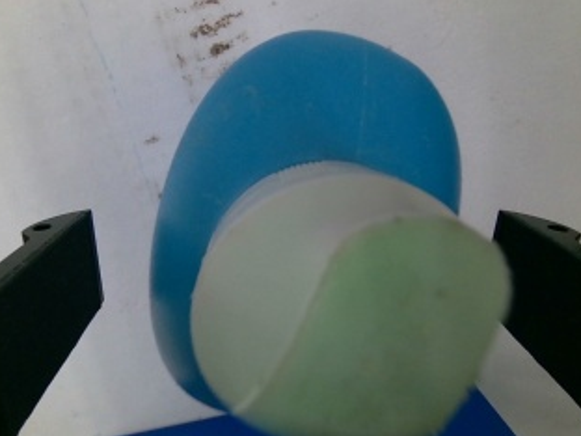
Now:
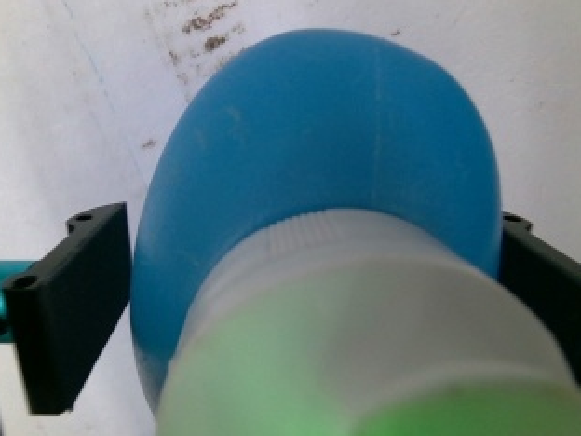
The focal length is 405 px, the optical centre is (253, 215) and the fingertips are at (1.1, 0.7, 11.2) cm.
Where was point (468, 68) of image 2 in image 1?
[451, 85]
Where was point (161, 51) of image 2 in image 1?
[168, 53]
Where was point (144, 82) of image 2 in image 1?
[151, 81]
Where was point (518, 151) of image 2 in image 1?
[495, 165]
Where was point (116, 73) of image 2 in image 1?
[125, 71]
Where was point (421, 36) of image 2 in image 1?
[411, 53]
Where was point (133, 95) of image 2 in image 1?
[140, 93]
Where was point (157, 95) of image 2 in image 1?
[162, 94]
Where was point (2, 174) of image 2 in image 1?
[10, 161]
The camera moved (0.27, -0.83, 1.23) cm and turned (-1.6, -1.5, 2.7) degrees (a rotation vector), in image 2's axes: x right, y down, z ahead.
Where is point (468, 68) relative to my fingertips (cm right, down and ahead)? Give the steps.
In image 1: (451, 85)
Lens distortion: small
Corrected for the turn = (451, 85) rotated by (1.6, 1.5, -2.7) degrees = (460, 61)
Parallax in x = 460 - 468 = -8 px, too small to triangulate
Depth: about 20.2 cm
Right of the camera: about 10.9 cm
Down from the camera: about -7.4 cm
Offset = (right, down, depth) - fingertips = (10.9, -7.4, 20.2) - (1.1, 0.7, 11.2) = (9.8, -8.1, 9.0) cm
Would closing now pinch that exact spot? no
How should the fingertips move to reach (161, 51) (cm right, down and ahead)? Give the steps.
In image 1: (168, 53)
Lens distortion: small
Corrected for the turn = (168, 53) rotated by (1.6, 1.5, -2.7) degrees = (170, 45)
Parallax in x = 170 - 161 = 9 px, too small to triangulate
Depth: about 20.0 cm
Right of the camera = (x - centre x) * depth / focal length = (161 - 253) * 20.0 / 405 = -4.5 cm
Down from the camera = (y - centre y) * depth / focal length = (51 - 215) * 20.0 / 405 = -8.1 cm
Offset = (right, down, depth) - fingertips = (-4.5, -8.1, 20.0) - (1.1, 0.7, 11.2) = (-5.6, -8.8, 8.8) cm
Would closing now pinch that exact spot? no
